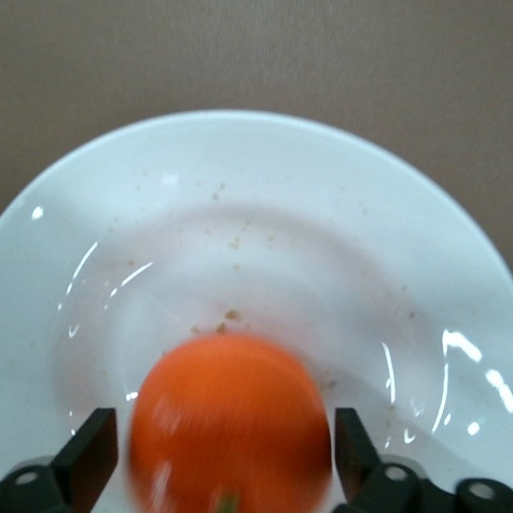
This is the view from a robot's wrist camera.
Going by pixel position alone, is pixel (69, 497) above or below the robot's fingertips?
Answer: below
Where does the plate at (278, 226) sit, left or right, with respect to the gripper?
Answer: right
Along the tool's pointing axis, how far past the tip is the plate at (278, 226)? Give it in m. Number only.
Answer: 0.011
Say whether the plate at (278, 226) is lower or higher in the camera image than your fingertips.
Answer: higher
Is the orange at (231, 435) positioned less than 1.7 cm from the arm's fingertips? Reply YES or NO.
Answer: NO
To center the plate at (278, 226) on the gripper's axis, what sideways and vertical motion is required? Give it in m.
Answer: right by 0.021; up by 0.076
